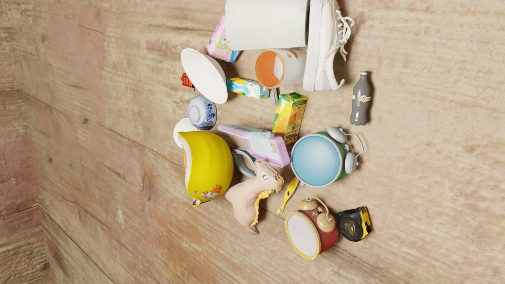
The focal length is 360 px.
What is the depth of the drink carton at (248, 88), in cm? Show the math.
Opposite edges: (226, 81), (270, 92)
True size parallel to the image plane: about 11.6 cm
Apparent size = sqrt((270 - 226)^2 + (92 - 81)^2) = 45 px
Distance from the camera = focal length * true size / apparent size = 360 * 11.6 / 45 = 92.8 cm
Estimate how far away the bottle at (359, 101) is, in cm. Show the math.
Opposite edges: (364, 71), (358, 125)
True size parallel to the image plane: about 11.2 cm
Apparent size = sqrt((364 - 358)^2 + (125 - 71)^2) = 54 px
Distance from the camera = focal length * true size / apparent size = 360 * 11.2 / 54 = 74.7 cm
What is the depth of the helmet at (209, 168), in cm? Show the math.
Opposite edges: (198, 130), (198, 205)
True size parallel to the image plane: about 21.3 cm
Apparent size = 205 - 130 = 75 px
Distance from the camera = focal length * true size / apparent size = 360 * 21.3 / 75 = 102.2 cm
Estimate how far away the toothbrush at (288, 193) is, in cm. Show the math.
Opposite edges: (297, 178), (277, 213)
True size parallel to the image plane: about 10.8 cm
Apparent size = sqrt((297 - 277)^2 + (213 - 178)^2) = 40 px
Distance from the camera = focal length * true size / apparent size = 360 * 10.8 / 40 = 97.2 cm
